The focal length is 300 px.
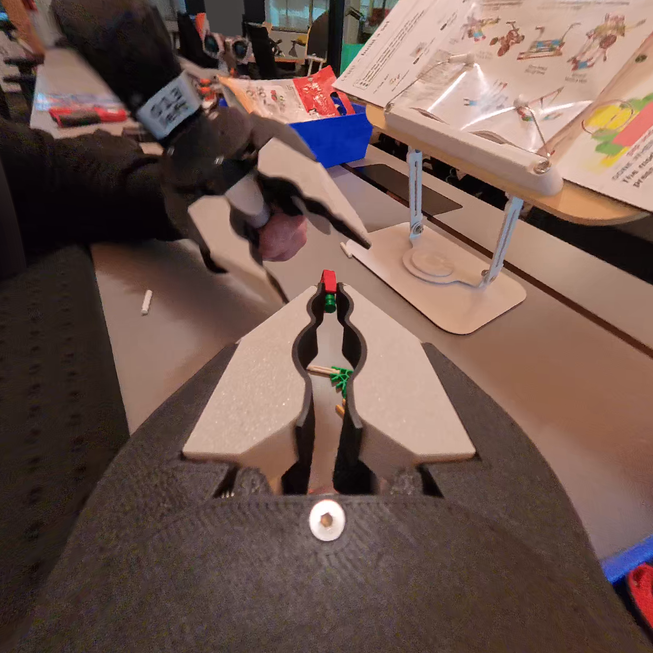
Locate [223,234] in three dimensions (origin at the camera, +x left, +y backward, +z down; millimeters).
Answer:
(64, -187, -58)

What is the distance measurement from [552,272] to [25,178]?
68.4cm

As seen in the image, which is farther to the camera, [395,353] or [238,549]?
[395,353]

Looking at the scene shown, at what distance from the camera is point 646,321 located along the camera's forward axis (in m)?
0.38

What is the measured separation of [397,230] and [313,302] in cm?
42.3

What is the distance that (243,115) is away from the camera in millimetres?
204

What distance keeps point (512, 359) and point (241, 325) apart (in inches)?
11.62

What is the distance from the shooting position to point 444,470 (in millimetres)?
62

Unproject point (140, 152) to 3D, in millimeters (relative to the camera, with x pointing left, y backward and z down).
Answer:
(232, -371, -219)

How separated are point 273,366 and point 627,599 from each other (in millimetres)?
262

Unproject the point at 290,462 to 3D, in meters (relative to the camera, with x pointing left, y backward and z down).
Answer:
(0.009, -0.078, 0.034)

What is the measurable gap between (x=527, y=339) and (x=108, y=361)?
1.430ft

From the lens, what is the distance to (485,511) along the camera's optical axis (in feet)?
0.18

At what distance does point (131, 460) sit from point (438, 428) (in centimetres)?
6.6

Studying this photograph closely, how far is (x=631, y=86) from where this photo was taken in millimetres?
219

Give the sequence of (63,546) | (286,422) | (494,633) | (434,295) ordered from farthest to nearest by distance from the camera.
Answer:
(434,295) → (63,546) → (286,422) → (494,633)

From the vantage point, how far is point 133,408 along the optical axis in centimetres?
25.6

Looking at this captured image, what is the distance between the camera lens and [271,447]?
67 millimetres

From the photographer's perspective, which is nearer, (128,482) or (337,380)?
(128,482)

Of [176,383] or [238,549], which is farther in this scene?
[176,383]

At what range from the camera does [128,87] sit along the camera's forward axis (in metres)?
0.17

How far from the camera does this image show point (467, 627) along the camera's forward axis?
4.1 cm

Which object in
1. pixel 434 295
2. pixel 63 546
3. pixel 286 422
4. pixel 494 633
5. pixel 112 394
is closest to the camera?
pixel 494 633
